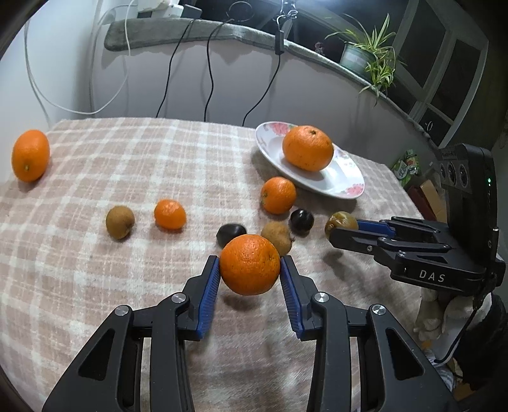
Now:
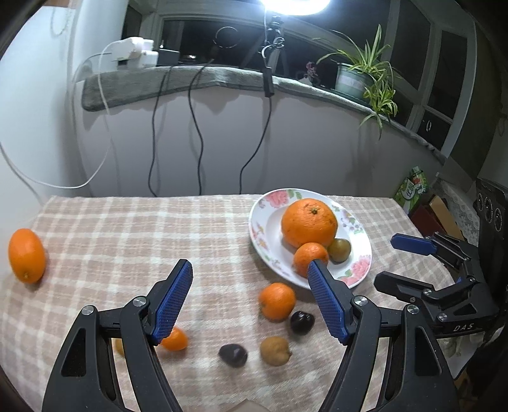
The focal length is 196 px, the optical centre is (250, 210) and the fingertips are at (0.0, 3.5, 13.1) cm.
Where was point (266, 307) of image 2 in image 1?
[268, 197]
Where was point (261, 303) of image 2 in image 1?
[263, 194]
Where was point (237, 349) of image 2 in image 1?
[237, 226]
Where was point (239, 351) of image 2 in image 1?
[239, 228]
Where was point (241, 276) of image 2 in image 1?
[243, 178]
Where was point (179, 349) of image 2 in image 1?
[174, 227]
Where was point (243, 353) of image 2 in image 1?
[242, 231]
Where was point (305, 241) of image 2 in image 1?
[304, 154]
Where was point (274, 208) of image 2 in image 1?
[276, 134]
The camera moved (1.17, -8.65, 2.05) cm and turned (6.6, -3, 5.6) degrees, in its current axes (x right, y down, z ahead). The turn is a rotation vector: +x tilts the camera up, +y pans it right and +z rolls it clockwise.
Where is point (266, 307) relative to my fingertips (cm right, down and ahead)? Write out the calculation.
Same point in image 1: (268, 197)
Lens distortion: too large to triangulate
Depth by eye ≈ 16.6 cm
Right of the camera ≈ 1.5 cm
Down from the camera ≈ 9.0 cm
From the fingertips = (right, down, depth) - fingertips = (1.5, 9.0, 16.6) - (0.0, 3.5, 13.1) = (1.5, 5.5, 3.5) cm
Would closing now pinch that exact spot? no
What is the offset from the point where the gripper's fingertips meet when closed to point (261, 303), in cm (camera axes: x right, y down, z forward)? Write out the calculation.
Same point in image 1: (263, 194)
Lens distortion: too large to triangulate
Depth by eye ≈ 17.3 cm
Right of the camera ≈ 1.1 cm
Down from the camera ≈ 8.9 cm
From the fingertips = (right, down, depth) - fingertips = (1.1, 8.9, 17.3) - (0.0, 3.5, 13.1) = (1.1, 5.4, 4.2) cm
Would closing now pinch that exact spot? no
